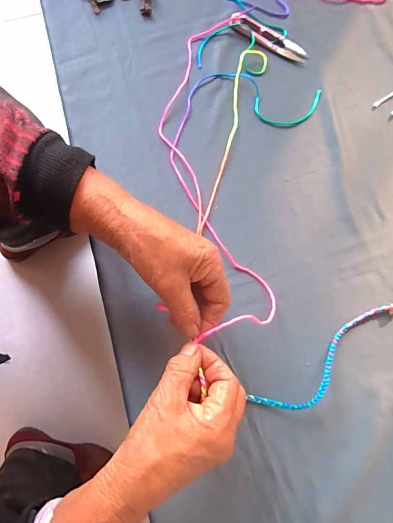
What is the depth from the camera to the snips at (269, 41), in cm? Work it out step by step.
Opposite edges: (231, 18), (306, 60)
Physical size across the line of sight ≈ 10.4 cm
Size in the image = √((306 − 231)² + (60 − 18)²) = 86 px
Focal length ≈ 340 px
Depth = focal length × physical size ÷ size in the image = 340 × 10.4 ÷ 86 = 41.1 cm
